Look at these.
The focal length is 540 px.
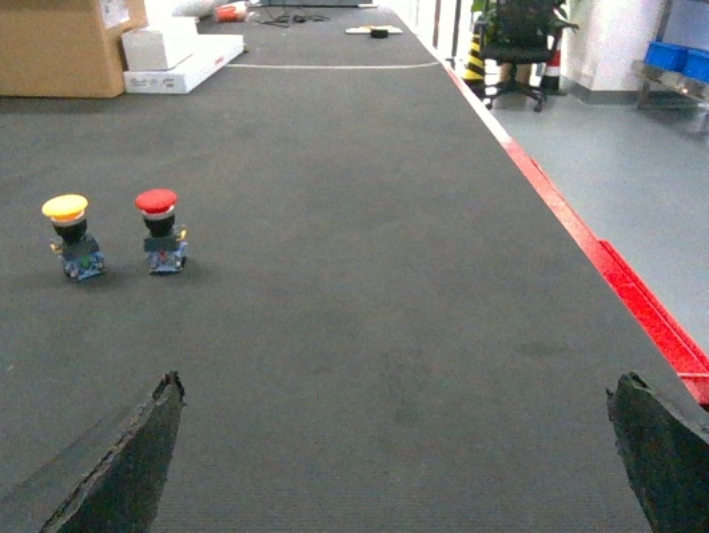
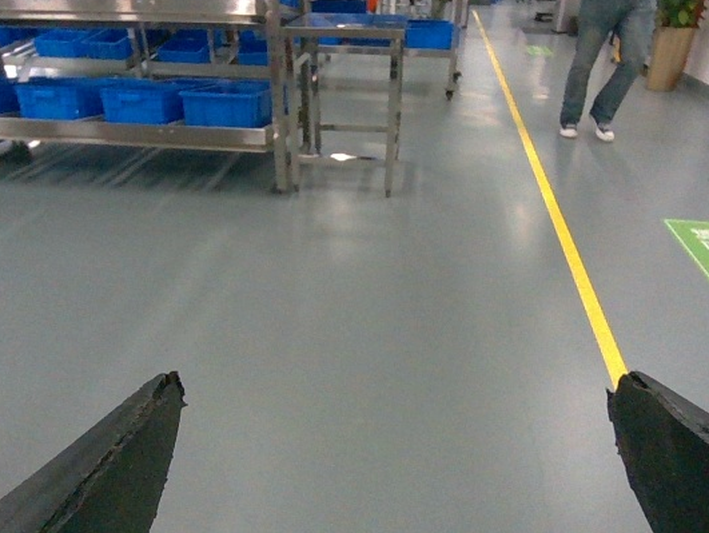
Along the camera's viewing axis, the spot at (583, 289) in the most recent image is 197.9 centimeters out.
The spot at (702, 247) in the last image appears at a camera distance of 228.3 centimeters.
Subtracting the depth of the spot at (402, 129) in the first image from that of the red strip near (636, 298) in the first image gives -45.1 centimeters.
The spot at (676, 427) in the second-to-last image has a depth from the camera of 8.5 centimeters.
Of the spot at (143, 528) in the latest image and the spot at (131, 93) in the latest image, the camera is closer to the spot at (143, 528) in the latest image.
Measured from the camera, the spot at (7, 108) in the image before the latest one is 105.8 centimeters away.
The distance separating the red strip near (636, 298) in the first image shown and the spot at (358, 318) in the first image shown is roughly 27.2 centimeters.
